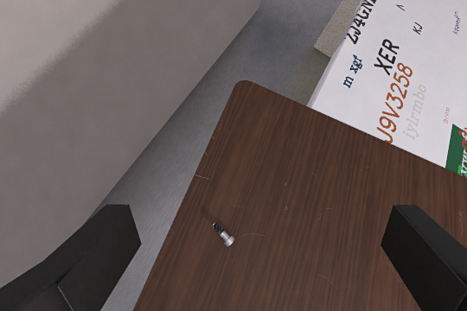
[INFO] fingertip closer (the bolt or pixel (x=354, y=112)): bolt
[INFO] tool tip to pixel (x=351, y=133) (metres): 0.205
